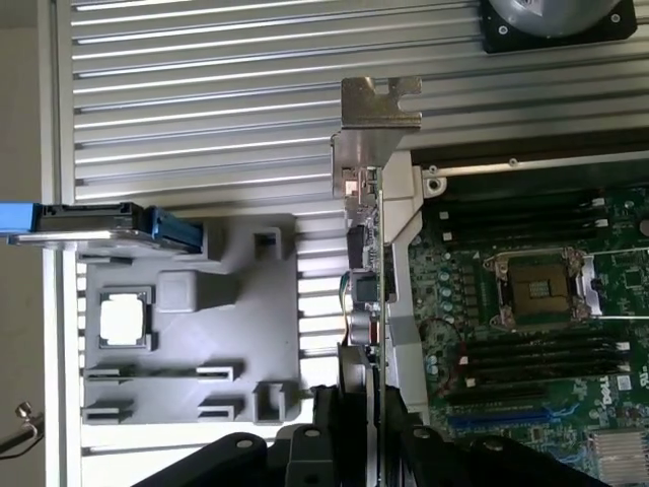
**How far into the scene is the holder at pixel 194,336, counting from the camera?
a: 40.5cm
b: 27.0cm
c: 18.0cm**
a

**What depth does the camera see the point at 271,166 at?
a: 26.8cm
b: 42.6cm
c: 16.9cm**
b

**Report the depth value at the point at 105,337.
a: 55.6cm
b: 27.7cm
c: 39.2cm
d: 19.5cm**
c

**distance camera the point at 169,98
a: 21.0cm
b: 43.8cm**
b

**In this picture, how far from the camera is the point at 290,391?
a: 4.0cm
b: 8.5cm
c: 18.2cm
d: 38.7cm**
d

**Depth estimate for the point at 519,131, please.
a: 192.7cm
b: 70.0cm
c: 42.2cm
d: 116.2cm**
c

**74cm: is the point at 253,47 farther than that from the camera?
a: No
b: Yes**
a

